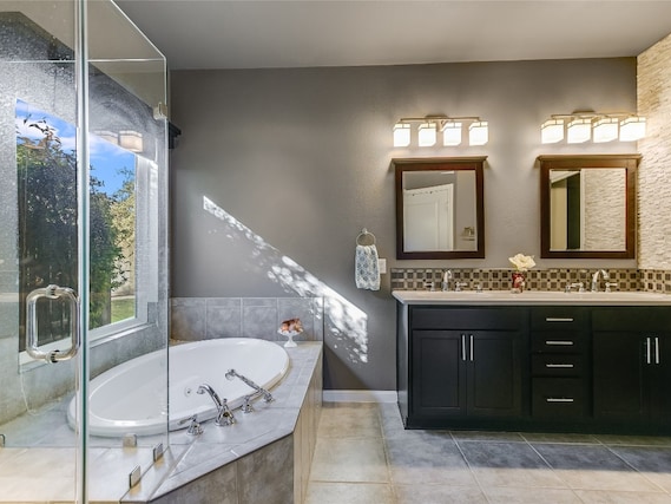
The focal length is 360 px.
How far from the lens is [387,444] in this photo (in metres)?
2.26

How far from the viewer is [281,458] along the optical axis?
1.44 meters

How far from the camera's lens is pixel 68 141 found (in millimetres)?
1430

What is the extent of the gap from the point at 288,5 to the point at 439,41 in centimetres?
112

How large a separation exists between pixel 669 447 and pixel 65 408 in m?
3.26

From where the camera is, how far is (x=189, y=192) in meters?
3.02

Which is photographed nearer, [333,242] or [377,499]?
[377,499]

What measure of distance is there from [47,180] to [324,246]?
187cm

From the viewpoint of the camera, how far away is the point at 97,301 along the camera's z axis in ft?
4.51

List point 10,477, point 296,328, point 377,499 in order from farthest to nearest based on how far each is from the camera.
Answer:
point 296,328, point 377,499, point 10,477

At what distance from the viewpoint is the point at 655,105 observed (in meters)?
2.70

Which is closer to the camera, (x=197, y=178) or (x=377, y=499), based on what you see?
(x=377, y=499)

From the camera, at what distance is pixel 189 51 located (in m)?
2.74

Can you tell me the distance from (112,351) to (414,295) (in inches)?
74.4

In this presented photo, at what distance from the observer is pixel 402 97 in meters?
2.95

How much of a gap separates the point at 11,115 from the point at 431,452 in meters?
2.72

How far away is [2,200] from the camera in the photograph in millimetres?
1511

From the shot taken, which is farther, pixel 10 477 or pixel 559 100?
pixel 559 100

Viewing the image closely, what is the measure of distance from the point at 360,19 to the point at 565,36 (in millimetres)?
1493

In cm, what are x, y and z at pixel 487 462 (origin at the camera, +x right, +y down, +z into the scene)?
(87, 120, 207)

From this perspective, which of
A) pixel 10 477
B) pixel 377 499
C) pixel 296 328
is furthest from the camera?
pixel 296 328

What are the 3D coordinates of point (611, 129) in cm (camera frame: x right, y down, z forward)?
(214, -95, 279)

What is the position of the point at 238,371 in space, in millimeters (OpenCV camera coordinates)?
(-716, 884, 2688)
